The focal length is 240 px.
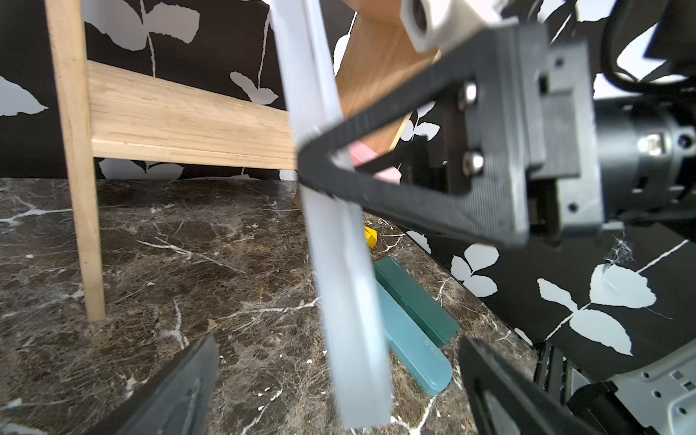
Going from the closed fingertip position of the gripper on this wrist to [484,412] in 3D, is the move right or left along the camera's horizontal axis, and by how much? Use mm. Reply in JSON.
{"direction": "right", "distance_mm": 49}

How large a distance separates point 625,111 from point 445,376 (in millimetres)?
415

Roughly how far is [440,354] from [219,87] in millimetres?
648

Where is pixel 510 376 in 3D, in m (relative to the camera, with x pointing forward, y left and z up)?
(0.073, -0.051, -0.046)

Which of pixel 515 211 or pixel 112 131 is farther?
pixel 112 131

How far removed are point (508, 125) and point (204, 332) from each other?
374mm

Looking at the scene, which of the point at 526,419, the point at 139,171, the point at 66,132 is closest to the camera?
the point at 526,419

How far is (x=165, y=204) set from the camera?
46.3 cm

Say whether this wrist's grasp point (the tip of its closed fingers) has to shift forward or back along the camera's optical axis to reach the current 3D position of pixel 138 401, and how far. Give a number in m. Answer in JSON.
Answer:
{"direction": "back", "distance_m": 0.038}

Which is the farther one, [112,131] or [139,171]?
[139,171]

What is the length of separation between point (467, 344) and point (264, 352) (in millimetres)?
306

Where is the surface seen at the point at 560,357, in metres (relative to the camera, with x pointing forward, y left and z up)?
(0.590, -0.531, -0.332)

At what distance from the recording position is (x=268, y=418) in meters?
0.272

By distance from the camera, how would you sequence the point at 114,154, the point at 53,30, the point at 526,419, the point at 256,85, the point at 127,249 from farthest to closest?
the point at 256,85
the point at 127,249
the point at 114,154
the point at 53,30
the point at 526,419

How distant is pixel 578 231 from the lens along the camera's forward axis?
74 mm

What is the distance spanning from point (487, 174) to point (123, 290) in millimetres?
421

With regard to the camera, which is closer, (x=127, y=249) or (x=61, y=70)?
(x=61, y=70)

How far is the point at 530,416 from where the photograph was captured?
0.209 feet

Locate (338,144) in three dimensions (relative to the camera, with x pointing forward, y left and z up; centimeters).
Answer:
(8.9, 0.1, 2.3)

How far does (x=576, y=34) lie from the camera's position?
0.552m

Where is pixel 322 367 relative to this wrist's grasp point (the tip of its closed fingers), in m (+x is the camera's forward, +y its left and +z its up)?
(0.246, 0.028, -0.154)

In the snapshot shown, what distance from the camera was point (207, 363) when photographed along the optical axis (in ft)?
0.271

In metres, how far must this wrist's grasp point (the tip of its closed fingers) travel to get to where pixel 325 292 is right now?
0.021

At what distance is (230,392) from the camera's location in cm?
27.8

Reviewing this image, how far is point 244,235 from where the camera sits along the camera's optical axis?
48.0cm

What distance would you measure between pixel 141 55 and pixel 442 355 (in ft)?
2.312

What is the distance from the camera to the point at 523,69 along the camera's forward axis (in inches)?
2.83
